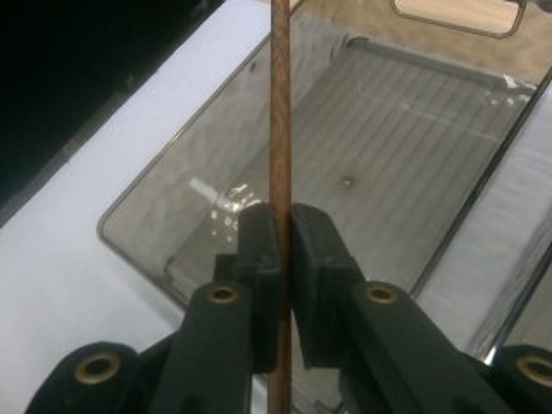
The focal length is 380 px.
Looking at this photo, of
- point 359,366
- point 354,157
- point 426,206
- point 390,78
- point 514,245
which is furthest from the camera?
point 390,78

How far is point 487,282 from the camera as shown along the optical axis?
21.9cm

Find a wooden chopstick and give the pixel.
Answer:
(278, 104)

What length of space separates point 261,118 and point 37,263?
0.705 feet

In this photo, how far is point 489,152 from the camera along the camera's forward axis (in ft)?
0.839

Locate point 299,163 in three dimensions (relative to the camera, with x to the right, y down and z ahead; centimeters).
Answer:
(1.7, -3.3, 28.2)

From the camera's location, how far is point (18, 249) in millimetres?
300

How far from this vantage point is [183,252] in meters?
0.266

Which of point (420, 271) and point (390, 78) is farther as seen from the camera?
point (390, 78)

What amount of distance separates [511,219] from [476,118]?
0.256 feet

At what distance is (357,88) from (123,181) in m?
0.209

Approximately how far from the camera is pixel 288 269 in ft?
0.288

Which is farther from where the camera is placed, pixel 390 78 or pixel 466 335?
pixel 390 78

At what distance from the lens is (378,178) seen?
0.263 meters

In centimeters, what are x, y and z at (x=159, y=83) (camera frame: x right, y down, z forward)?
(-11.4, -12.1, 35.9)

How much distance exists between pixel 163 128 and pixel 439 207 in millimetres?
233

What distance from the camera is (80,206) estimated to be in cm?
30.8

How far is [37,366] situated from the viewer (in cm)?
25.0
